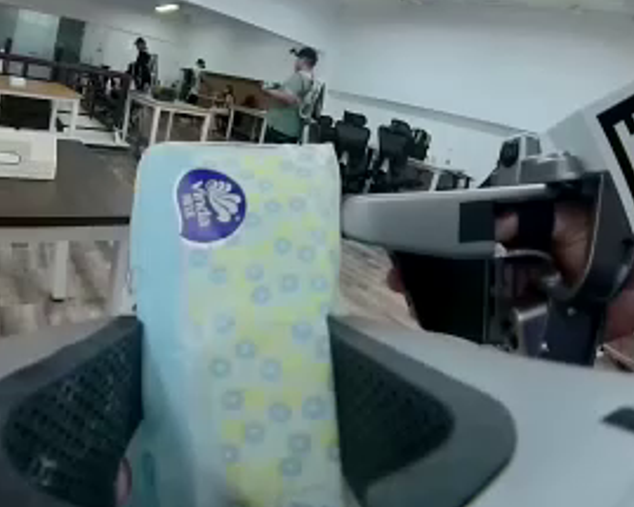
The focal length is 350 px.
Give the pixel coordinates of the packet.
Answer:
(239, 354)

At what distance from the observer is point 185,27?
527.4 centimetres

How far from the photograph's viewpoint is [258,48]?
537.7 centimetres

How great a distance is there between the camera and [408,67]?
16.069 ft

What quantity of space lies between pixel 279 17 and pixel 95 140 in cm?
326.1

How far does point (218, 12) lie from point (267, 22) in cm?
88.4

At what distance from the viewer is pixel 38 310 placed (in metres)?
1.267

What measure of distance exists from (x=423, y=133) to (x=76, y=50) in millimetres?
6037

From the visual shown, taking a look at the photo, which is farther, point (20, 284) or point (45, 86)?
point (45, 86)

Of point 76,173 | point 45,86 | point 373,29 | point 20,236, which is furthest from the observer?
point 373,29

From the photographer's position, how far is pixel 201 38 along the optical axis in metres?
5.475

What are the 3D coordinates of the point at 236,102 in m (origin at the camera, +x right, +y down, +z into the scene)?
(-1.318, -2.560, 5.588)

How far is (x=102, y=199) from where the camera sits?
0.749m

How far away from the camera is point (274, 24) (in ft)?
14.737

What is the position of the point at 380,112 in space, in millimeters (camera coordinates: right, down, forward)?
(1075, -2165, 5390)

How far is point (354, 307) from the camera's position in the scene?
7.276ft

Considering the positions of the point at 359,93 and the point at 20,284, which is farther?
the point at 359,93

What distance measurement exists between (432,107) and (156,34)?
5067mm
